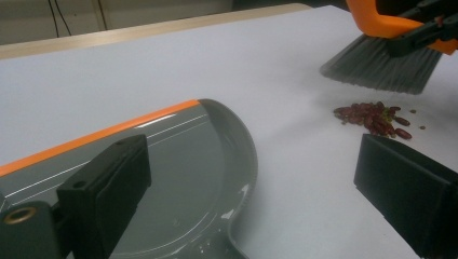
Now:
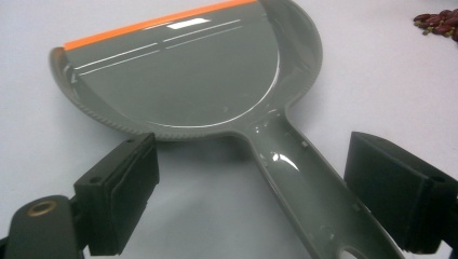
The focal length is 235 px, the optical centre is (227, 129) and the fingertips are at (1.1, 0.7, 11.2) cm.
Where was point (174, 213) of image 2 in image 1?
out of view
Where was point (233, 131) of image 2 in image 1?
[180, 254]
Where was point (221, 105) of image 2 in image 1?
[172, 217]
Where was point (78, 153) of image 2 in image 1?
out of view
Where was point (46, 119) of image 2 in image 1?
out of view
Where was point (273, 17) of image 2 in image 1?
[215, 120]
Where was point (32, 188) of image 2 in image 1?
out of view
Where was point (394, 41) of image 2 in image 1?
[321, 132]
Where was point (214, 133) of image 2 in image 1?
[165, 257]
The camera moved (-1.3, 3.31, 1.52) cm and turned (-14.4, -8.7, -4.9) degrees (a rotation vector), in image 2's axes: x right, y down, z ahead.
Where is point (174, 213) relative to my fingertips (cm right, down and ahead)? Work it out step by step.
Match in image 1: out of view, so can't triangulate
Estimated depth ≈ 12.5 cm
Right of the camera = (x - centre x) · depth / focal length = (174 - 227) · 12.5 / 235 = -2.8 cm
Down from the camera = (y - centre y) · depth / focal length = (213 - 129) · 12.5 / 235 = 4.5 cm
From the fingertips = (right, down, depth) - fingertips = (-2.8, 4.5, 12.5) - (1.1, 0.7, 11.2) = (-3.9, 3.8, 1.3) cm
Would closing now pinch that exact spot? no
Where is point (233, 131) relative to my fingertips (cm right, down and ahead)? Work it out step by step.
Match in image 1: (180, 254)
Lens distortion: small
Corrected for the turn = (180, 254) rotated by (14.4, 8.7, 4.9) degrees = (212, 182)
Disparity in y = 182 - 131 = 51 px
Pixels from centre = 182 - 129 = 53 px
Depth = (focal length · move down - pixels from centre · move ahead) / disparity = (235 · 3.31 - 53 · 1.52) / 51 = (777.85 - 80.56) / 51 = 697.29 / 51 = 13.7 cm
Right of the camera = (x - centre x) · depth / focal length = (233 - 227) · 13.7 / 235 = 0.3 cm
Down from the camera = (y - centre y) · depth / focal length = (131 - 129) · 13.7 / 235 = 0.1 cm
From the fingertips = (right, down, depth) - fingertips = (0.3, 0.1, 13.7) - (1.1, 0.7, 11.2) = (-0.8, -0.6, 2.5) cm
Would closing now pinch that exact spot? no
